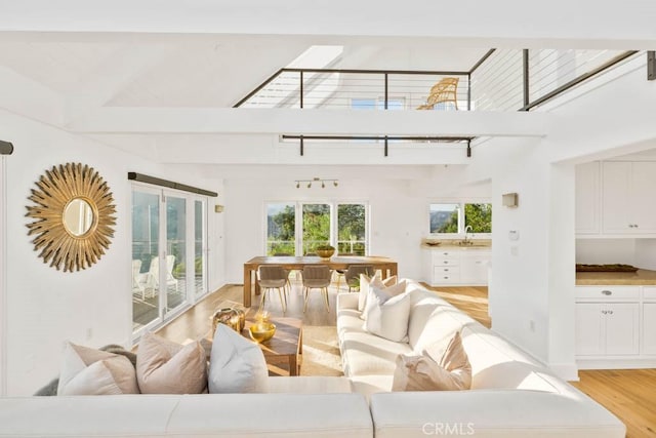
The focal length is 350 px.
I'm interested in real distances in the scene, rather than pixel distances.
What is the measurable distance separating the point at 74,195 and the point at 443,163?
4.39 meters

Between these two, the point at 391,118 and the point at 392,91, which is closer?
the point at 391,118

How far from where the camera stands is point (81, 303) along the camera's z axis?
324cm

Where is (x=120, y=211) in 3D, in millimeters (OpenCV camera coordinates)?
(-2330, -81, 3877)

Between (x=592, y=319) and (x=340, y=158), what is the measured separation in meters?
3.42

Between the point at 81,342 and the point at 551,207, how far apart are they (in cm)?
458

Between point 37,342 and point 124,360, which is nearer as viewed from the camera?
point 124,360

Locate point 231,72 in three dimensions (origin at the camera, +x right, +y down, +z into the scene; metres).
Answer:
(-1.24, -1.87, 4.41)

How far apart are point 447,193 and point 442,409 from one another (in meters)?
5.93

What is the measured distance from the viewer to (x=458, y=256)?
7.38m

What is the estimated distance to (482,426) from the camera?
129cm

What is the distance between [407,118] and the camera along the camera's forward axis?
308 cm

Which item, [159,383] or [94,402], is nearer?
[94,402]

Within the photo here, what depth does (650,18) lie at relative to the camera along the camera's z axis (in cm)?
155

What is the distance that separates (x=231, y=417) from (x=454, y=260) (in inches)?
268

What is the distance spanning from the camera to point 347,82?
28.7 feet

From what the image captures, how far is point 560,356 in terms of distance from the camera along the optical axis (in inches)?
126

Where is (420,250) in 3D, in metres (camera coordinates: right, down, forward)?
(2.15, 0.74, 8.00)

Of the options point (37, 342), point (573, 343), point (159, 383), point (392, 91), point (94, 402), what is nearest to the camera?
point (94, 402)

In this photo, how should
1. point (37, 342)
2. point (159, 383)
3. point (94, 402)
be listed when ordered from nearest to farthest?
point (94, 402)
point (159, 383)
point (37, 342)

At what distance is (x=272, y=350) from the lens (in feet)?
8.69

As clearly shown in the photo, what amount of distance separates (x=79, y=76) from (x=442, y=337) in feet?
11.6

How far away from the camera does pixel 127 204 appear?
157 inches
